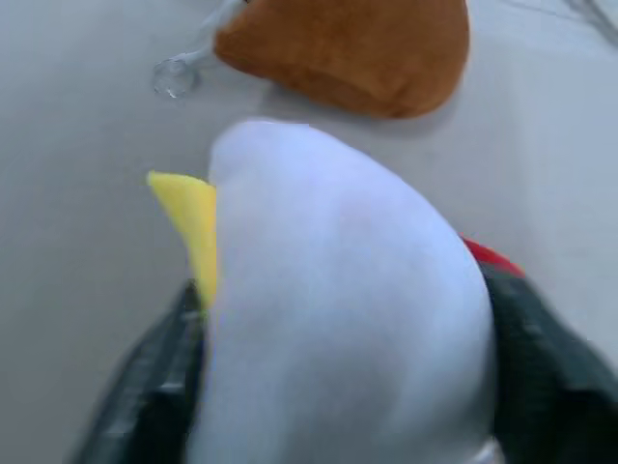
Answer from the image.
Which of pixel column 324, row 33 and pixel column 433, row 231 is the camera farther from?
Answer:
pixel column 324, row 33
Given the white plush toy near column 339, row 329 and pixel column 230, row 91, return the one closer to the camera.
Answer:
white plush toy near column 339, row 329
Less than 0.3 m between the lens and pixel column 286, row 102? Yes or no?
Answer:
Yes.
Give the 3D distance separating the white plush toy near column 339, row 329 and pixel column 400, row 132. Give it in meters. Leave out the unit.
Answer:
0.105
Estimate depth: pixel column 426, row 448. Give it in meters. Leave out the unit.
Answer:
0.060
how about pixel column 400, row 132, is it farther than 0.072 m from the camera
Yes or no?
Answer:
Yes.
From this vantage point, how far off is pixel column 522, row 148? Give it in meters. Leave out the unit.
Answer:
0.150
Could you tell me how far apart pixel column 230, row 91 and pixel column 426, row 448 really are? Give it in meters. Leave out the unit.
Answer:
0.130
